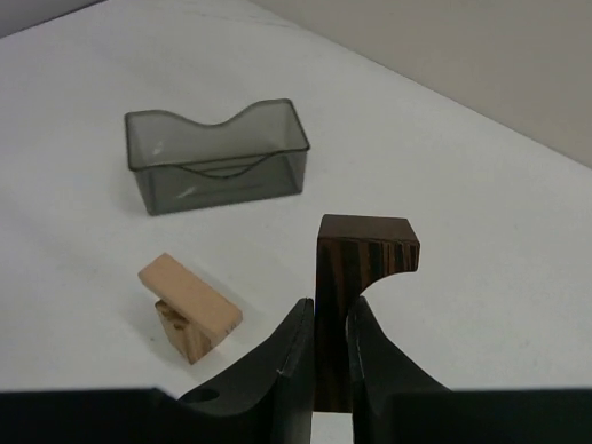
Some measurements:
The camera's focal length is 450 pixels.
Suppose a detector swapped the horizontal pixel positions of the light tan wooden block @ x=194, y=300 and the dark notched block @ x=362, y=251, with x growing rightward. Would the x-value it gives the light tan wooden block @ x=194, y=300 be too large or too small?
Answer:
Too large
If the camera faces along -z, as in OpenGL, which would have the larger z coordinate, the dark notched block @ x=362, y=251 or the light tan wooden block @ x=194, y=300?
Answer:
The dark notched block
Under the rule 'ignore the dark notched block @ x=362, y=251 unless it is the farther of it and the light tan wooden block @ x=194, y=300 from the lens', is the dark notched block @ x=362, y=251 ignored?
Answer:
Yes
Which side of the light tan wooden block @ x=194, y=300 is the midpoint between the light tan wooden block @ x=194, y=300 and the dark notched block @ x=362, y=251, left or right?
Answer:
Right
